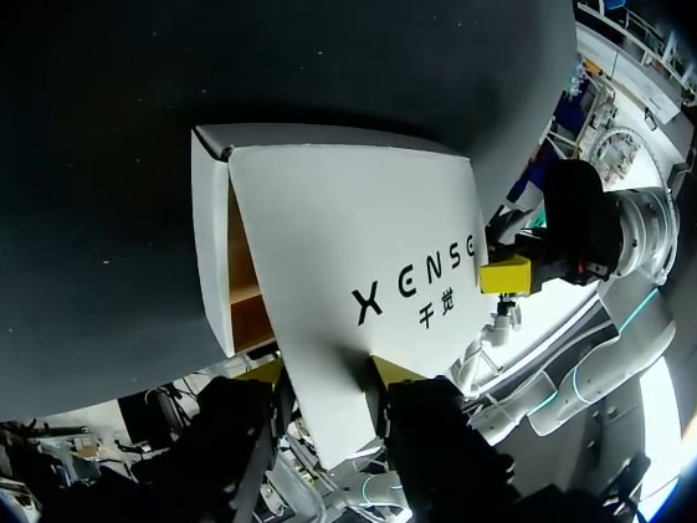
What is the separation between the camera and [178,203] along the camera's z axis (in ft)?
0.359

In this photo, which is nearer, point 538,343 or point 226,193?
point 226,193

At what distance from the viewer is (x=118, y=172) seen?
0.249 ft

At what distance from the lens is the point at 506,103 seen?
244mm

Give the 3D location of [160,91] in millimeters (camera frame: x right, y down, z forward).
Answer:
(-73, -68, 67)

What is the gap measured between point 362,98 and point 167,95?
10.8 centimetres

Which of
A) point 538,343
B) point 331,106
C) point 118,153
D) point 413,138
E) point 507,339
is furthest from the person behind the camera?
point 538,343

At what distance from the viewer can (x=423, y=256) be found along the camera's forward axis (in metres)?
0.153

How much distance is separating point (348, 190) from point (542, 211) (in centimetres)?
449.7

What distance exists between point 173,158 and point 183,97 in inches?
1.14

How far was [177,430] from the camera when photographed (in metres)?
0.953

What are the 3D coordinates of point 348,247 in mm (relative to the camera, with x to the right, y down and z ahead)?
(0, -6, 110)

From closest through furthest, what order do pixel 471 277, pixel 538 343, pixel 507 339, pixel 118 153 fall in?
pixel 118 153
pixel 471 277
pixel 507 339
pixel 538 343

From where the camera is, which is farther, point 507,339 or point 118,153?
point 507,339

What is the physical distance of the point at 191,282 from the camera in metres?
0.151

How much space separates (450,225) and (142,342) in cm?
24.7

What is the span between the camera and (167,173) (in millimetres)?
95

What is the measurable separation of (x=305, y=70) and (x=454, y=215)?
134 mm

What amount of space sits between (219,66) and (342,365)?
0.143 m

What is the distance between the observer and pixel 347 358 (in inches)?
4.55

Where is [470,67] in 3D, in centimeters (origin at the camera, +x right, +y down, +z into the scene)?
(10.9, -16.7, 16.3)

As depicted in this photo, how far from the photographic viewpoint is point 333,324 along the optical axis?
109 mm

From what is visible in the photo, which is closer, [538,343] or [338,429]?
[338,429]
